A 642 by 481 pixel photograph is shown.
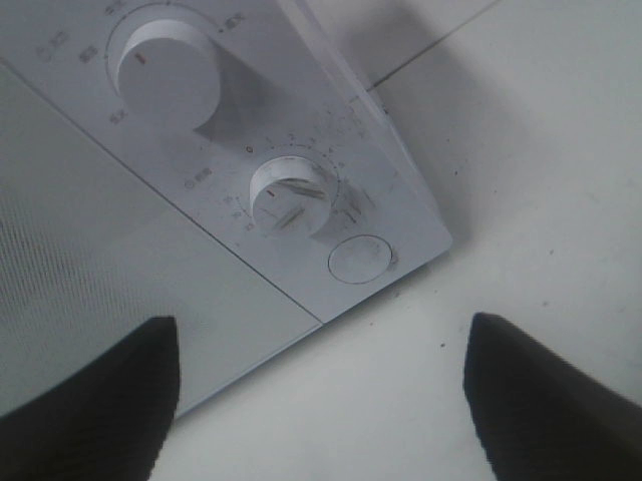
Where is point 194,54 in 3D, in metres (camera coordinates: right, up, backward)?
(-0.045, 0.059, -0.178)

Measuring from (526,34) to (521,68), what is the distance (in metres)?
0.04

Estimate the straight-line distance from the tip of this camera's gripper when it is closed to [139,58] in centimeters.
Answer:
12.2

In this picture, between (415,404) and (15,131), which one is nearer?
(15,131)

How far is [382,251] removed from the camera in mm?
270

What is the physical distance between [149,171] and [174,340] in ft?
0.41

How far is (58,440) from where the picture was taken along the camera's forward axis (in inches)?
2.71

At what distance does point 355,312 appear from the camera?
0.32m

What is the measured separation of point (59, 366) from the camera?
288 mm

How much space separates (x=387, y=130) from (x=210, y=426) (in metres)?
0.23

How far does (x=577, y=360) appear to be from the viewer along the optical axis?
0.22 meters

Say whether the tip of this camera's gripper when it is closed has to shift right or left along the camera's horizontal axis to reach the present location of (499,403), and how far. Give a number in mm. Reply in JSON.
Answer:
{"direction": "right", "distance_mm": 36}

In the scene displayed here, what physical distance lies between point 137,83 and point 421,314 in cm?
19.1

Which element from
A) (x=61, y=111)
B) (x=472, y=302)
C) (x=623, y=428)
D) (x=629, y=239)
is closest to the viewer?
(x=623, y=428)

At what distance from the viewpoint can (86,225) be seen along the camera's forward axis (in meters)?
0.23

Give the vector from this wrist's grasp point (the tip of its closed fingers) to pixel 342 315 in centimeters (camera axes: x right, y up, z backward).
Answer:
(1.4, -2.9, -20.1)

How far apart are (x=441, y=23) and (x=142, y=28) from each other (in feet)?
1.21

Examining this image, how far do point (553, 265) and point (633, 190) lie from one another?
5.5cm

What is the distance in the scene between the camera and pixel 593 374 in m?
0.21

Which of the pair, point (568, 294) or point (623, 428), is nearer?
point (623, 428)

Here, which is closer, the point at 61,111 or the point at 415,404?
the point at 61,111

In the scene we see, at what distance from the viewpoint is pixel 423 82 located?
438mm

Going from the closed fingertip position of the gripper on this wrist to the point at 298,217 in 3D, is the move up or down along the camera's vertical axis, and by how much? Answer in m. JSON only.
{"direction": "up", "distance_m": 0.033}

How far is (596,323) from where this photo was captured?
0.23 metres

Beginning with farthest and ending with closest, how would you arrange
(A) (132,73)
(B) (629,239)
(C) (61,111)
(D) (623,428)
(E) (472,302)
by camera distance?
(E) (472,302) > (B) (629,239) > (C) (61,111) > (A) (132,73) > (D) (623,428)

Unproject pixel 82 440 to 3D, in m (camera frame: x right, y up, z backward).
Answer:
(-0.035, -0.032, -0.074)

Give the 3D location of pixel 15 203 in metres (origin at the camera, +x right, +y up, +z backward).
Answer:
(-0.135, 0.008, -0.223)
